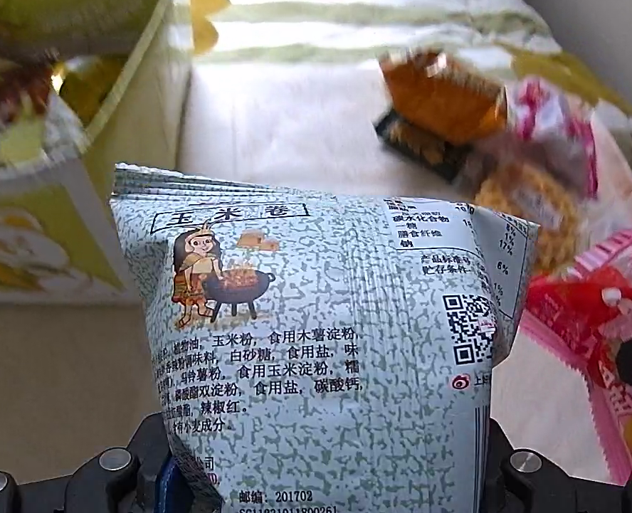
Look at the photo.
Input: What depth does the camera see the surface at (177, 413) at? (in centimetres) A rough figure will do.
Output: roughly 8cm
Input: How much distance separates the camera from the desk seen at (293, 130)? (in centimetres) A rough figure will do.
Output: roughly 33cm
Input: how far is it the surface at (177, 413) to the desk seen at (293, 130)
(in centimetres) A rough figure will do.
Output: roughly 28cm
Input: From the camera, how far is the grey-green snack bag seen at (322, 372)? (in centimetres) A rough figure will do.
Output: roughly 8cm
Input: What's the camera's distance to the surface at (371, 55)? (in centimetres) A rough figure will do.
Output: roughly 68cm
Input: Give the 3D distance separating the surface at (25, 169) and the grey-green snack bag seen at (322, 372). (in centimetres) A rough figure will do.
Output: roughly 12cm
